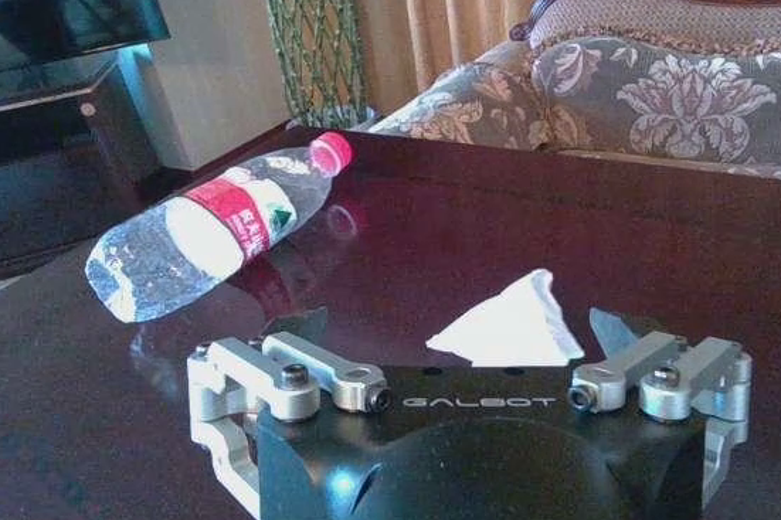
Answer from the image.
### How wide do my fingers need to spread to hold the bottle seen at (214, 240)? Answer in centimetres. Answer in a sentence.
The bottle seen at (214, 240) measures 6.1 cm across.

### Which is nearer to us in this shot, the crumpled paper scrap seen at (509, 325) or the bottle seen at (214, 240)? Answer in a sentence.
Comparing the crumpled paper scrap seen at (509, 325) with the bottle seen at (214, 240), the nearer to the camera is the crumpled paper scrap.

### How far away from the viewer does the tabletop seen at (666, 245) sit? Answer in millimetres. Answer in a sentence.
The range from the camera to the tabletop seen at (666, 245) is 339 mm.

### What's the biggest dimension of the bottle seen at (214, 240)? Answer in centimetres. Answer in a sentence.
Measured end to end, the bottle seen at (214, 240) is approximately 21.1 cm.

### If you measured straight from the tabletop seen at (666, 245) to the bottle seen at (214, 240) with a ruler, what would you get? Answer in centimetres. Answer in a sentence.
Going straight from the tabletop seen at (666, 245) to the bottle seen at (214, 240) covers 27.9 cm.

